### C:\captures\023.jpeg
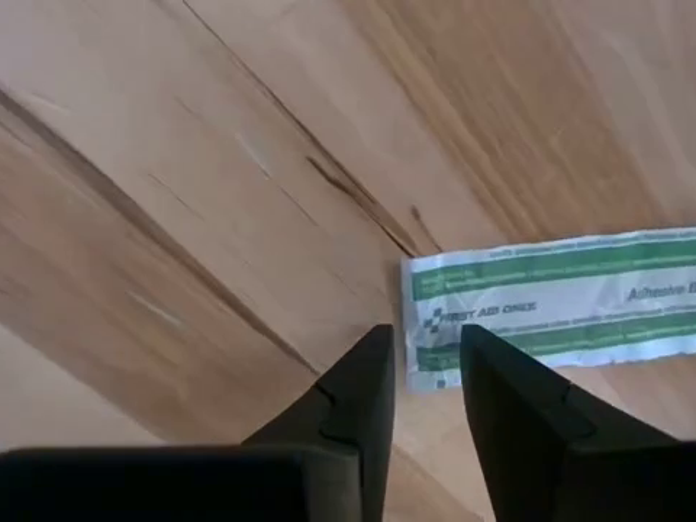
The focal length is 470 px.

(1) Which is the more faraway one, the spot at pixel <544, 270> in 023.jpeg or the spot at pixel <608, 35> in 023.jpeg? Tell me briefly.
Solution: It's the spot at pixel <544, 270> in 023.jpeg.
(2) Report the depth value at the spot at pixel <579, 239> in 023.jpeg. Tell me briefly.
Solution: It's 4.6 inches away.
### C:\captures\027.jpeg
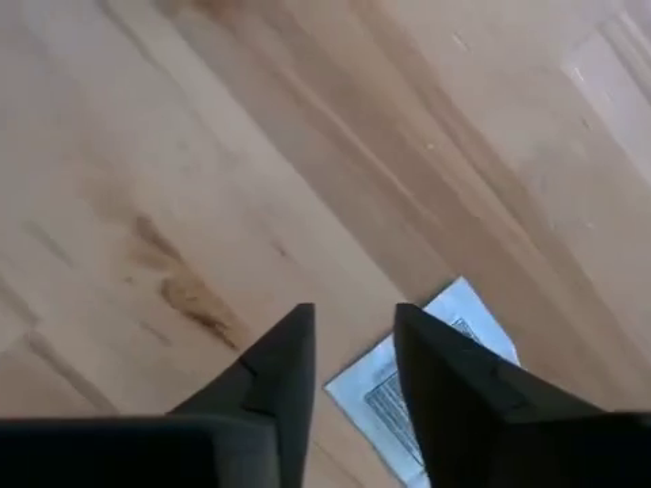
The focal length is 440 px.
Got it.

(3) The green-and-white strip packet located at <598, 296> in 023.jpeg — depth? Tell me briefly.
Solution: 4.9 inches or so.
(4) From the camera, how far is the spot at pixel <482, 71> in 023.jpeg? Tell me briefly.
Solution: Looks like 4.0 inches.
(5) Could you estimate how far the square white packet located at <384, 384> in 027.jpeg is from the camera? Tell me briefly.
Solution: I'd estimate 6.2 inches.
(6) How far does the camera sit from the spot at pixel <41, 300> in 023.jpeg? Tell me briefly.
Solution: Around 5.0 inches.
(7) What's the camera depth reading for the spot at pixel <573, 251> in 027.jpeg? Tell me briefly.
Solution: That's 6.3 inches.
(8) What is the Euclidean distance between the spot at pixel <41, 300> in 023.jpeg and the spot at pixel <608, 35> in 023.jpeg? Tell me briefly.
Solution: Roughly 5.9 inches.
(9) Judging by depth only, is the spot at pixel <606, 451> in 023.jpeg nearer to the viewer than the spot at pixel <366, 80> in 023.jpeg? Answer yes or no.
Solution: yes
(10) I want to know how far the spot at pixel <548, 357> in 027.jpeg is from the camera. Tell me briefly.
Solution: Depth: 6.4 inches.
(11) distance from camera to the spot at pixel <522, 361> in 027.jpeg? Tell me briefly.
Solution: 6.4 inches from the camera.
